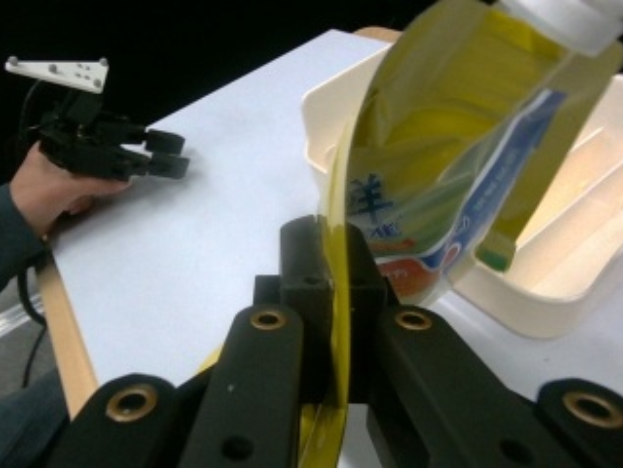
* **more distant of the spot at pixel x=339, y=129 / the tray located at x=622, y=205:** spot at pixel x=339, y=129
* **the spot at pixel x=220, y=96 camera distance (mm):** 581
* **the spot at pixel x=553, y=195 distance from viewpoint (mm):** 304
* **farther one between the spot at pixel x=298, y=63 and the spot at pixel x=565, y=279:** spot at pixel x=298, y=63
* **the spot at pixel x=6, y=117 vs the spot at pixel x=320, y=242 farther:** spot at pixel x=6, y=117
* **3D distance between the tray located at x=622, y=205 and the spot at pixel x=339, y=129 (mm):** 206
